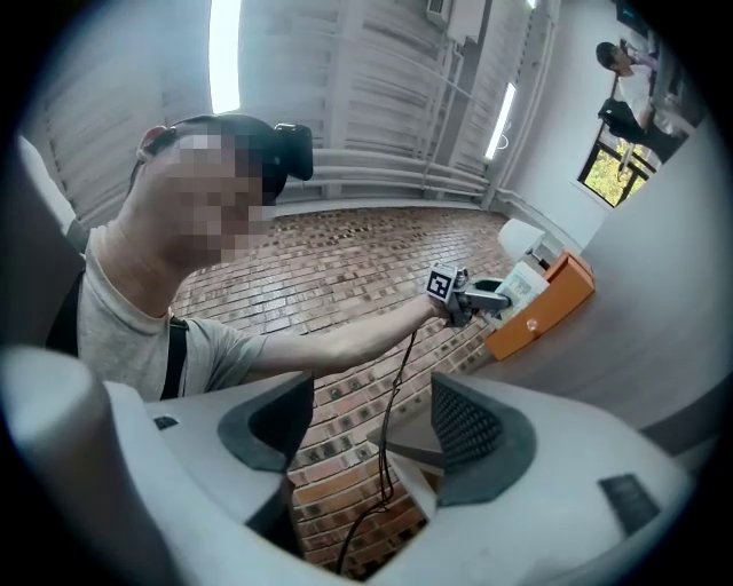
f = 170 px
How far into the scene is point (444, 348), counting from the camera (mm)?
Its depth is about 752 mm.
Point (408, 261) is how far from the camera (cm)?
Approximately 110 cm.
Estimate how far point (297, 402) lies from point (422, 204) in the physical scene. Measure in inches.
Looks like 83 in.
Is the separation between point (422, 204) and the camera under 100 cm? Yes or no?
no
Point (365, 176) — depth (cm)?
Its depth is about 145 cm.
